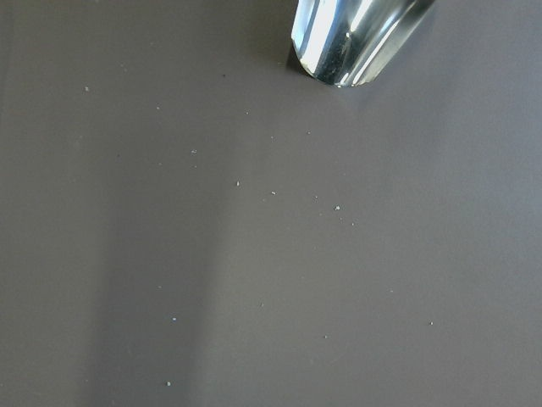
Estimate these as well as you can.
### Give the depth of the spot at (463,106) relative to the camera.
Approximately 0.304m

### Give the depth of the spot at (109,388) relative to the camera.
Approximately 0.328m

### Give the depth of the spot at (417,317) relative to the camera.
Approximately 0.319m

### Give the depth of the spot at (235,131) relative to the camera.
Approximately 0.308m

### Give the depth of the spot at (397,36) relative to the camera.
Approximately 0.274m

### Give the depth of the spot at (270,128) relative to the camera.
Approximately 0.307m

